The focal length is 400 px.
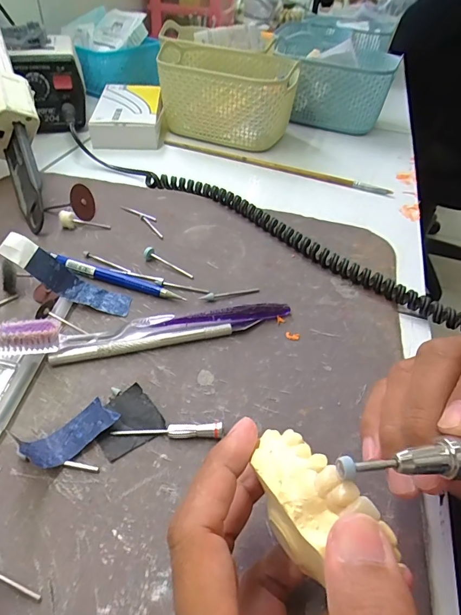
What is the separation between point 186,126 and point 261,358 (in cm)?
36.4

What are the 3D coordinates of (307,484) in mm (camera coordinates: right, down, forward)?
(24, 55, 126)

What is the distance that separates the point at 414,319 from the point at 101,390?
0.752 ft

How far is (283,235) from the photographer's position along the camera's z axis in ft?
1.165

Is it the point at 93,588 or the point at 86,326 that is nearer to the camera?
the point at 93,588

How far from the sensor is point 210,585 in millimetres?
113

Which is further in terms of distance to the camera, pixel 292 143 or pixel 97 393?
pixel 292 143

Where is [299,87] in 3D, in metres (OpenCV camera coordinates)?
(0.094, -0.298, 0.542)

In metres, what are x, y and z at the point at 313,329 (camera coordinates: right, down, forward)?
(0.059, 0.016, 0.283)

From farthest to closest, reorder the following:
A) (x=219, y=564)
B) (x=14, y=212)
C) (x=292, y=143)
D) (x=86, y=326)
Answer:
1. (x=292, y=143)
2. (x=14, y=212)
3. (x=86, y=326)
4. (x=219, y=564)

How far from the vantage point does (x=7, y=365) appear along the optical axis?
23.4cm

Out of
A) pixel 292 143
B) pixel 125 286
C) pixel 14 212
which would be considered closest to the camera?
pixel 125 286

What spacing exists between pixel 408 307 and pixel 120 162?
0.374 m

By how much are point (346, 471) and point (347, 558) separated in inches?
0.89

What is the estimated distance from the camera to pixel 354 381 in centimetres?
25.2

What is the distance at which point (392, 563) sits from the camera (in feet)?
0.348

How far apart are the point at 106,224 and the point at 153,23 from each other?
0.793 meters

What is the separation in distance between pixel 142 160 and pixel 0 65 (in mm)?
165

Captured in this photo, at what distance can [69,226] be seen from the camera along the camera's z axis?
351 millimetres

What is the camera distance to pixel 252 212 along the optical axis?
0.377 metres

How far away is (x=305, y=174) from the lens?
1.499 ft

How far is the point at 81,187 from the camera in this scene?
1.173 feet

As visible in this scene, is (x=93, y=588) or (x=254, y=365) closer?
(x=93, y=588)
